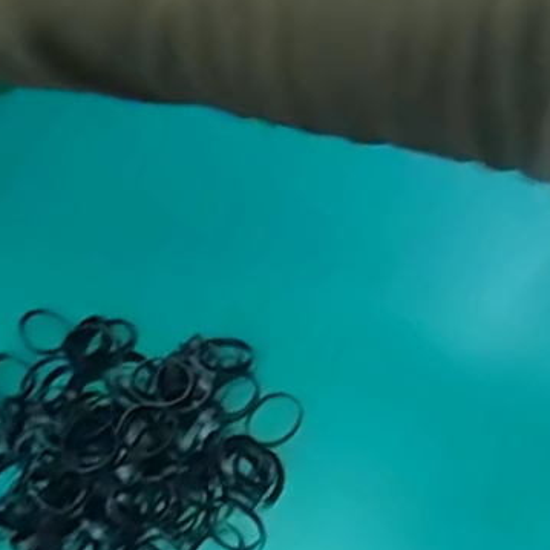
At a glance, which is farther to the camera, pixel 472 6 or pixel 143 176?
pixel 143 176

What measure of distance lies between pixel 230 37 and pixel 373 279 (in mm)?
213

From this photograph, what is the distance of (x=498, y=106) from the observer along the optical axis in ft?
0.911

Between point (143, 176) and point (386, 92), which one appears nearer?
point (386, 92)

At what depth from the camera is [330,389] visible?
0.497 m

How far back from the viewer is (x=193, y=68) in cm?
29.9

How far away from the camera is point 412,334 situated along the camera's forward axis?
475mm

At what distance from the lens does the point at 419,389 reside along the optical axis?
1.588ft

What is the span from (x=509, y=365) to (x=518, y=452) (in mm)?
51

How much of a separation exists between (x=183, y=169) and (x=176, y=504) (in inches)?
7.34

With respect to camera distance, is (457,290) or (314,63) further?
(457,290)

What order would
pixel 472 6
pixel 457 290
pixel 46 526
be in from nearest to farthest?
pixel 472 6 → pixel 46 526 → pixel 457 290

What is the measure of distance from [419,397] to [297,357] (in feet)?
0.238

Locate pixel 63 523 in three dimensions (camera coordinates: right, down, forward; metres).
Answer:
(-0.092, 0.109, 0.390)

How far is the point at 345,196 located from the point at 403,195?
0.033 meters

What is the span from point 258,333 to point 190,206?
0.081m

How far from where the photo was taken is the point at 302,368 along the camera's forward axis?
1.629 ft

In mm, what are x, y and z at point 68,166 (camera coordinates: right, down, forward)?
(-115, -61, 503)

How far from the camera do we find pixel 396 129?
30.9cm

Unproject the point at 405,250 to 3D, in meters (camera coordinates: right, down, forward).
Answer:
(0.070, -0.013, 0.459)

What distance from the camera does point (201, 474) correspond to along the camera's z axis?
0.398m

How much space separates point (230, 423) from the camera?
1.365 feet

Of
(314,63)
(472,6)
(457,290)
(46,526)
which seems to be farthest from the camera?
(457,290)
